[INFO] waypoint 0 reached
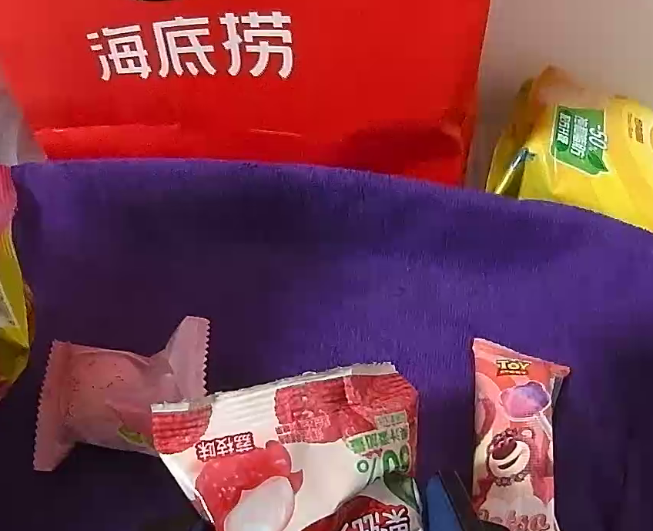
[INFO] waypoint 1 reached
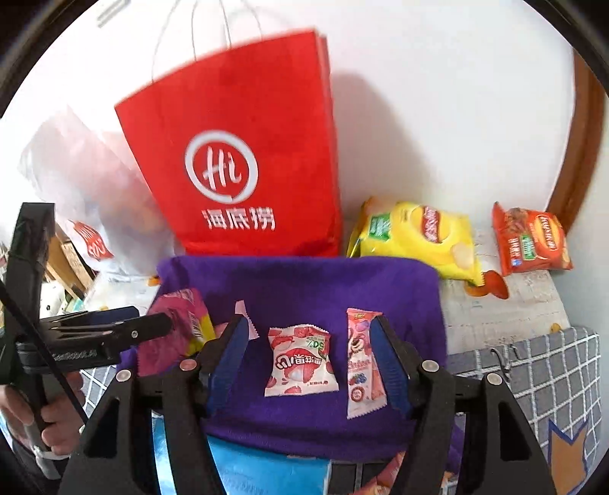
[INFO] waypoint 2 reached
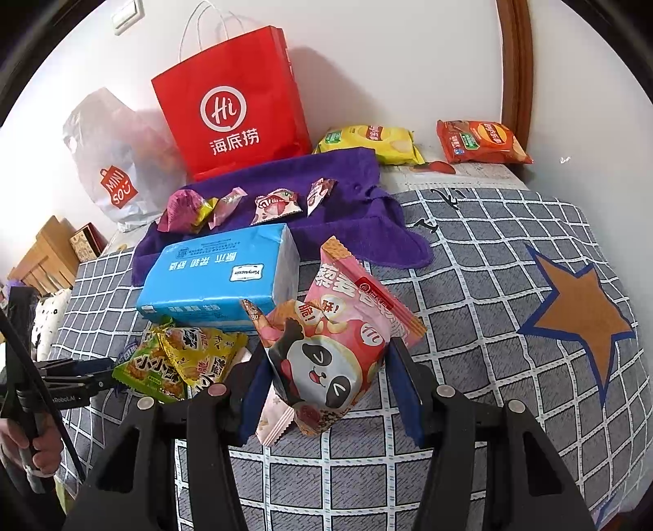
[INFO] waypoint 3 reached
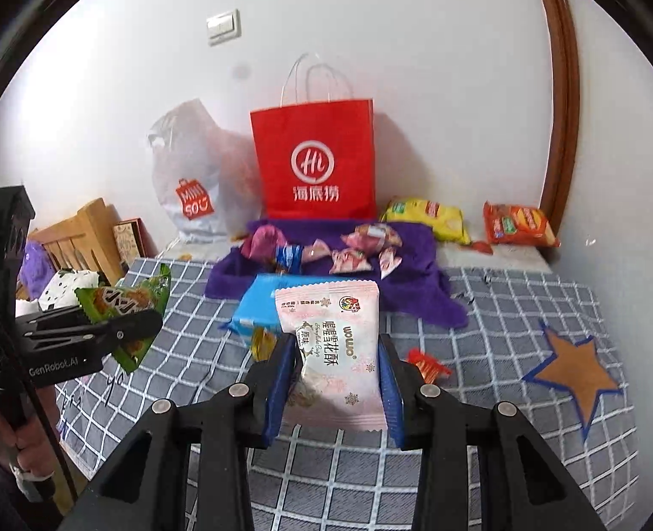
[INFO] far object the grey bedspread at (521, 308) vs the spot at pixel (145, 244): spot at pixel (145, 244)
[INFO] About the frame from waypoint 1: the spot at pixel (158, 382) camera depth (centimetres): 6
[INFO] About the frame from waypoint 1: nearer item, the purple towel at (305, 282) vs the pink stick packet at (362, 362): pink stick packet
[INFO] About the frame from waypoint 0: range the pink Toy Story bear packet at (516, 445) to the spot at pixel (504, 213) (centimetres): 9
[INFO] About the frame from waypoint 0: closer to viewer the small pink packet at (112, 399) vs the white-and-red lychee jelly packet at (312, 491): white-and-red lychee jelly packet
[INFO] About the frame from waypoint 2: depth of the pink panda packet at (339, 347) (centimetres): 10
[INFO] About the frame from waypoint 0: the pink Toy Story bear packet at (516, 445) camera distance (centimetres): 13
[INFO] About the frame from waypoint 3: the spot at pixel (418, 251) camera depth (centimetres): 43
